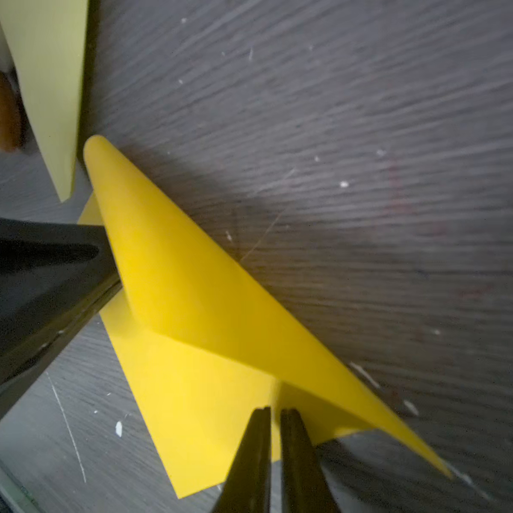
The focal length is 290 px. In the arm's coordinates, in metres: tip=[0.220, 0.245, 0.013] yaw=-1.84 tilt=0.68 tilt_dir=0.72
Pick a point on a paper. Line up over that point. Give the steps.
Paper: at (43, 25)
Where the gripper would land: (283, 422)
Error right in the image ≈ -0.126 m
Error up in the image ≈ 0.149 m
Image right, in the arm's axes = (cos(yaw), sin(yaw)) = (cos(-1.84), sin(-1.84)) = (-0.266, -0.964)
Image up, in the arm's axes = (-sin(yaw), cos(yaw)) = (0.964, -0.266)
Move = error right × image right + error up × image up = -0.126 × (-0.266, -0.964) + 0.149 × (0.964, -0.266) = (0.177, 0.082) m
New position = tip + move = (0.220, 0.245) + (0.177, 0.082) = (0.397, 0.327) m
Length of the move = √(0.177² + 0.082²) = 0.195 m
Already lined up (within 0.02 m)? 0.195 ≥ 0.02, so no
